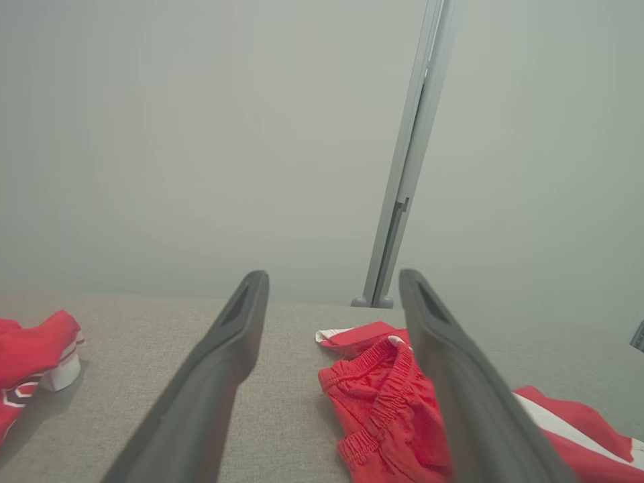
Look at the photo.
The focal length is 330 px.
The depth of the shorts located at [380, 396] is 23.3 centimeters.
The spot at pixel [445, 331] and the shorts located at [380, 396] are 18.2 centimeters apart.
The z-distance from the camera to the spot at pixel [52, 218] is 62.0 centimeters.
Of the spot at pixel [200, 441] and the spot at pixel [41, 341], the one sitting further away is the spot at pixel [41, 341].
